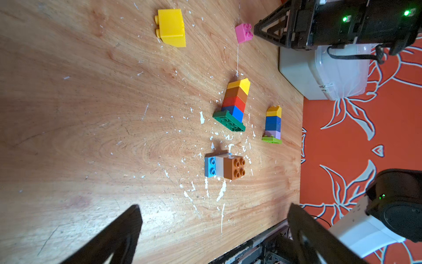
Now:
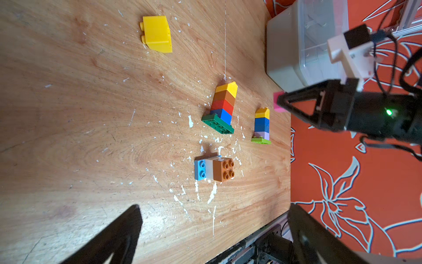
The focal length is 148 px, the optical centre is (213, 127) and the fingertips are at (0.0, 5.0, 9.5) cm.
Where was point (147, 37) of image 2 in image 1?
[162, 31]
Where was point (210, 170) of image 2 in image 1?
[220, 168]
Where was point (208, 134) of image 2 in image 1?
[219, 131]
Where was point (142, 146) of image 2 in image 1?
[155, 140]
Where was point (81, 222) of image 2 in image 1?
[96, 213]
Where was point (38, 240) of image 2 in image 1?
[56, 228]
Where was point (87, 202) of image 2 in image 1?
[101, 193]
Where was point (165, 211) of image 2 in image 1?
[175, 206]
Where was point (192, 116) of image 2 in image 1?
[203, 112]
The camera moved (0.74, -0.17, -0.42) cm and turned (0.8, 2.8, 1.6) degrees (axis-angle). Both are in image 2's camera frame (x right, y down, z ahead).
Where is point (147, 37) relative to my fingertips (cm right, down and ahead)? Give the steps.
Match in image 1: (162, 31)
Lens distortion: small
Without the rotation = (162, 31) rotated by (-0.8, -2.8, -1.6) degrees = (152, 34)
Parallax in x = 152 − 147 = 5 px, too small to triangulate
Estimated depth ≈ 19.1 cm
Right of the camera ≈ -8.5 cm
Down from the camera ≈ -10.9 cm
Offset = (right, down, depth) − fingertips = (-8.5, -10.9, 19.1) − (0.0, 5.0, 9.5) = (-8.5, -15.9, 9.6) cm
Would closing now pinch that exact spot? no
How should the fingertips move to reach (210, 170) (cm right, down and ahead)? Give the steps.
Match in image 1: (220, 168)
Lens distortion: small
Without the rotation = (220, 168) rotated by (-0.8, -2.8, -1.6) degrees = (214, 170)
Parallax in x = 214 − 210 = 4 px, too small to triangulate
Estimated depth ≈ 25.3 cm
Right of the camera ≈ -0.5 cm
Down from the camera ≈ 6.9 cm
Offset = (right, down, depth) − fingertips = (-0.5, 6.9, 25.3) − (0.0, 5.0, 9.5) = (-0.5, 1.9, 15.8) cm
Would closing now pinch that exact spot? no
